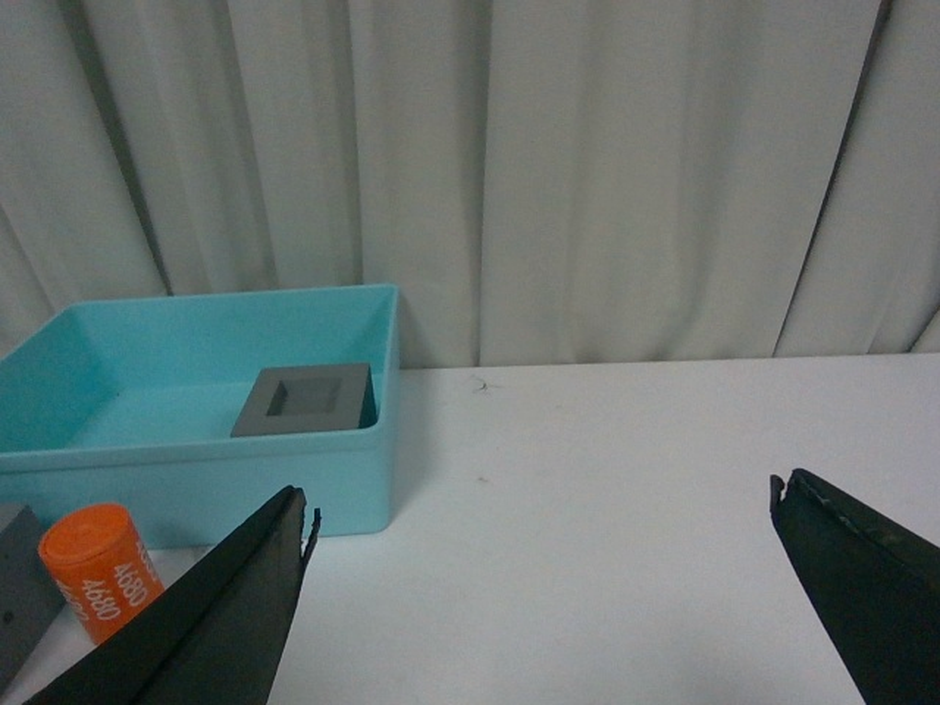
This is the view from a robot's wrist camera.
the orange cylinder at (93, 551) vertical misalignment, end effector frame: 18.0 centimetres down
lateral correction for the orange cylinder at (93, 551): Left
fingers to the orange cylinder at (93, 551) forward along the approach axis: 14.5 centimetres
